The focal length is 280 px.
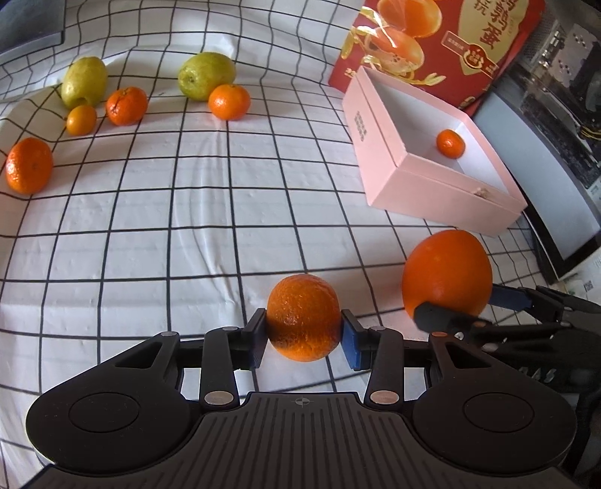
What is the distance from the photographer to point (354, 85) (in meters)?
0.314

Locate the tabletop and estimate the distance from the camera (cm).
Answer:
(150, 211), 18.7 cm

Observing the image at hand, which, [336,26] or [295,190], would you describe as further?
[336,26]

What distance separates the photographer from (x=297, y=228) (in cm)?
21.7

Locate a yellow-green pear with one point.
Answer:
[85,82]

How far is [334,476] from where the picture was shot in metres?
0.038

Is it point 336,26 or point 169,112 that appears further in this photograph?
point 336,26

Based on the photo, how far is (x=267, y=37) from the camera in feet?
0.990

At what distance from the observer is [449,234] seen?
0.176 meters

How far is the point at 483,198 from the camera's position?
9.64 inches

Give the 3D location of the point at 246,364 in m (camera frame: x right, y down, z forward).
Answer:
(-0.020, 0.043, 0.098)

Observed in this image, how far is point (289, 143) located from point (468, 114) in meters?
0.344

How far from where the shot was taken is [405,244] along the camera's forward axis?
0.797 ft

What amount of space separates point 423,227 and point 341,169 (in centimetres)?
10.2

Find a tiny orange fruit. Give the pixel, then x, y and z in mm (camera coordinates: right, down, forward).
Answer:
(81, 119), at (-212, -124, 187)

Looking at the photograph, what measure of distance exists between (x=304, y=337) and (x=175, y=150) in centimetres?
20.1

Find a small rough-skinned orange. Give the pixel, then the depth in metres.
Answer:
[303,317], 0.124 metres

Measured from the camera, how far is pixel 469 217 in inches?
10.60

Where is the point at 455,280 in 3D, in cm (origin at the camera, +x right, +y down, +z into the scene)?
(9.7, 2.0, 15.8)

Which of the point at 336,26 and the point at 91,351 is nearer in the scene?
the point at 91,351

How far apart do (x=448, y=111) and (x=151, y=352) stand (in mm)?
458

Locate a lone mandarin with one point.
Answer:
[29, 164]
